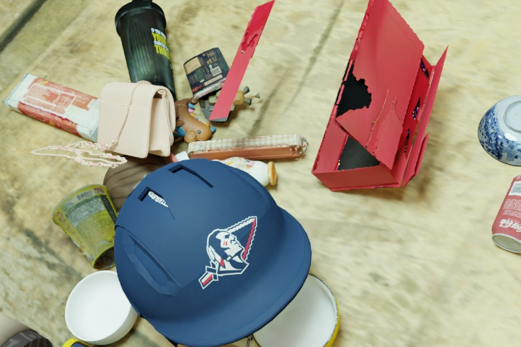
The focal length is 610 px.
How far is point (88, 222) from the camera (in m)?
0.895
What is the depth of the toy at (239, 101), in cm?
101.3
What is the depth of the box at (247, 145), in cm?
95.7
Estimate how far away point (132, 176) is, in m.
0.991
